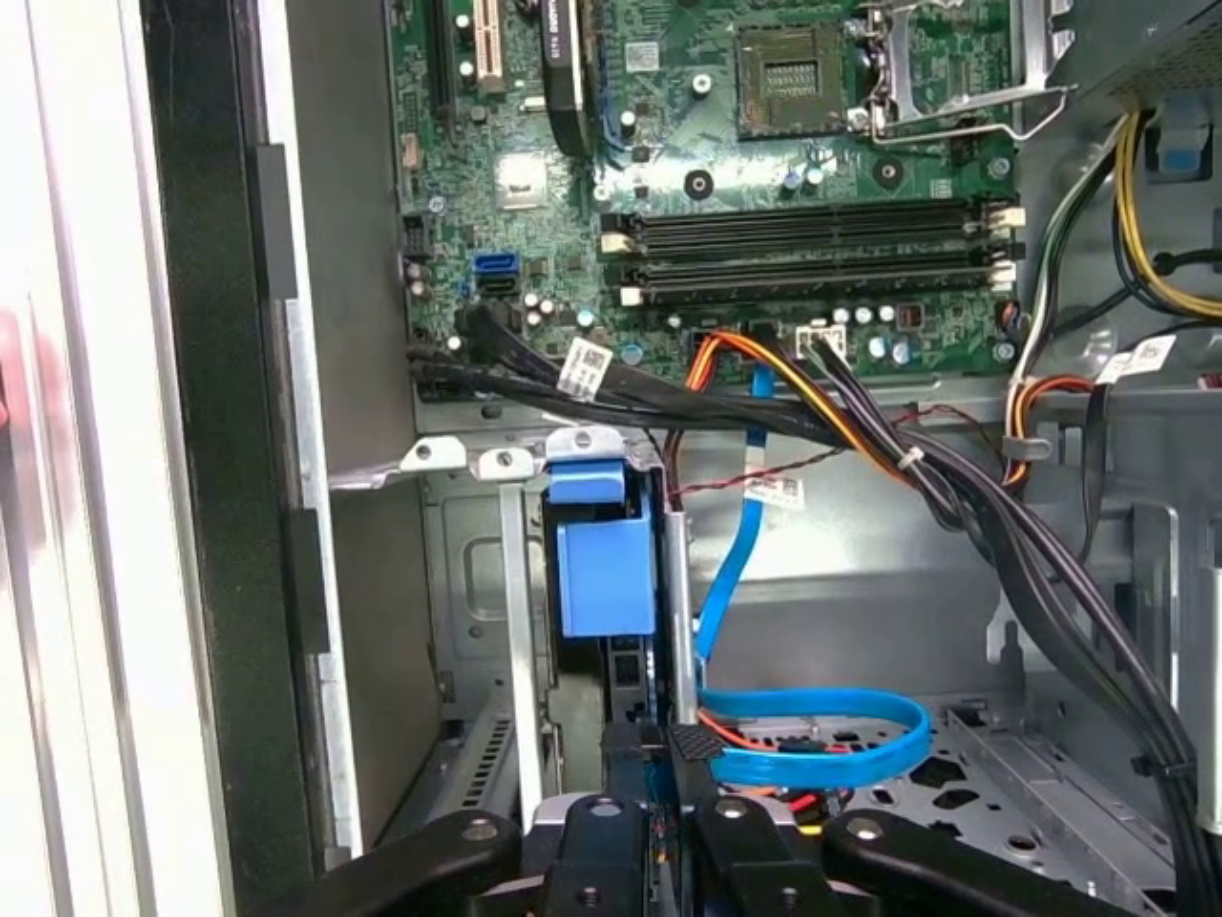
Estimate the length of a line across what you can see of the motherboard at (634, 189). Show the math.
Actual size ~ 24.5 cm
Edge pixels: (400, 189), (1014, 189)
Size in pixels = 1014 - 400 = 614 px
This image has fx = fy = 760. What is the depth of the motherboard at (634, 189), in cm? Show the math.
Depth = focal length * actual size / size in pixels = 760 * 24.5 / 614 = 30.3 cm
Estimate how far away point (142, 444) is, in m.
0.34
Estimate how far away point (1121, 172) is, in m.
0.28
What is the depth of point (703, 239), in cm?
29.7
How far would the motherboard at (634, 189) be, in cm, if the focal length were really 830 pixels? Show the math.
Depth = focal length * actual size / size in pixels = 830 * 24.5 / 614 = 33.1 cm
